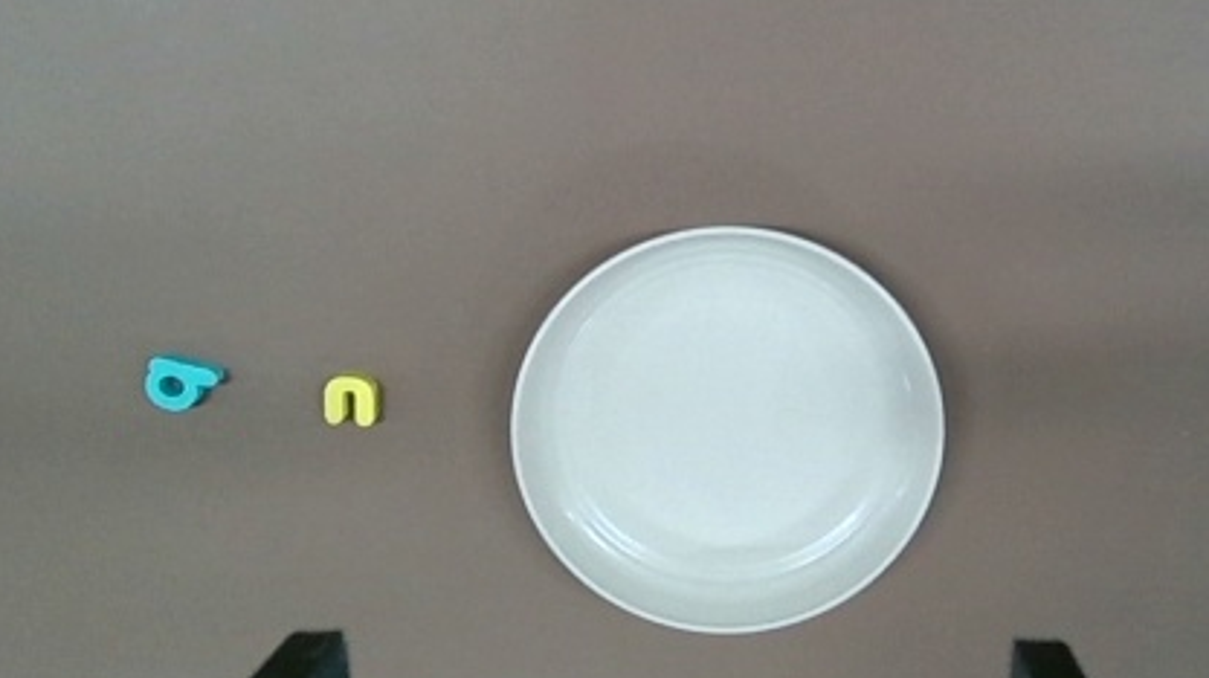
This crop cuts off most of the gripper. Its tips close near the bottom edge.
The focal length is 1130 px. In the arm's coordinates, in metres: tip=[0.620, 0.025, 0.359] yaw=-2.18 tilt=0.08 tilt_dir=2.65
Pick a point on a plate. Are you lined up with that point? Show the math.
Plate: pixel (729, 404)
Spot straight below the gripper: (724, 244)
Offset right in the image ≈ 0.000 m
Offset up in the image ≈ -0.080 m
Image right, in the arm's axes = (cos(yaw), sin(yaw)) = (cos(-2.18), sin(-2.18)) = (-0.572, -0.820)
Image up, in the arm's axes = (-sin(yaw), cos(yaw)) = (0.820, -0.572)
Move = offset right × image right + offset up × image up = 0.000 × (-0.572, -0.820) + (-0.080) × (0.820, -0.572) = (-0.066, 0.046) m
Target = tip + move = (0.620, 0.025) + (-0.066, 0.046) = (0.554, 0.071) m
Distance to move = √((-0.066)² + 0.046²) = 0.080 m
Lined up (within 0.02 m)? 0.080 ≥ 0.02, so no
